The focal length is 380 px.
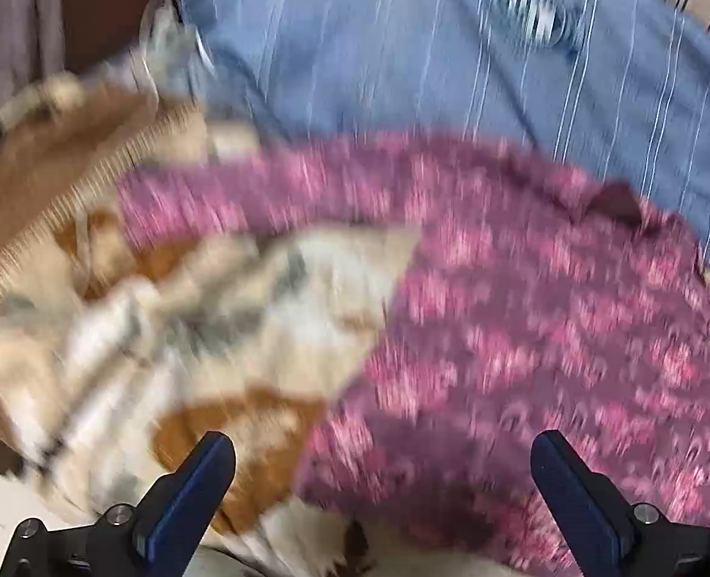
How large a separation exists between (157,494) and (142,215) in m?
0.305

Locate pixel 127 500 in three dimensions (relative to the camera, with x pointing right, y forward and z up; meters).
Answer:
(-0.155, 0.187, -0.132)

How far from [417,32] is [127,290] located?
48.3 centimetres

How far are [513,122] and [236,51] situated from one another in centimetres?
41.4

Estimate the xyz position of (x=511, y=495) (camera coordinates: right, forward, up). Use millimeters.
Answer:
(103, 208, -137)

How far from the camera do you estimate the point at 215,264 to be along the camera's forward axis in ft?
1.034

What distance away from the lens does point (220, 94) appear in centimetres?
47.9

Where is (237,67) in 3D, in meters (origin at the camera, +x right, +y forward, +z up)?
(-0.179, 0.473, 0.331)

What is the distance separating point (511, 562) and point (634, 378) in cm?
20.6

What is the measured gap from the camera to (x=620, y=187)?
41.7 cm

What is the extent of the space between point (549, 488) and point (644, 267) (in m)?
0.448

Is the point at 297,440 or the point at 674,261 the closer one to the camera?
the point at 297,440

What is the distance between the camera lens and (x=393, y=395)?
26.4cm

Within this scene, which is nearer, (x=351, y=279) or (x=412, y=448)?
(x=412, y=448)

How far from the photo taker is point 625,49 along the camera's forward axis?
0.359m

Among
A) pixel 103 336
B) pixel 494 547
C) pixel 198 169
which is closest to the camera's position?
pixel 494 547

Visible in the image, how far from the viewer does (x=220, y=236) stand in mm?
332

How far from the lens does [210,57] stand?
47.7 cm

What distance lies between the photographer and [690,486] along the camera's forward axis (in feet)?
0.672

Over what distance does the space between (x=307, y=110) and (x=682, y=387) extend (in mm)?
590

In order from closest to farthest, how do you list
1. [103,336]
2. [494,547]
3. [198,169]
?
[494,547], [103,336], [198,169]

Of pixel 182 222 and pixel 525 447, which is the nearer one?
pixel 525 447

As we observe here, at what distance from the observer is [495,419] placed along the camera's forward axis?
9.80 inches
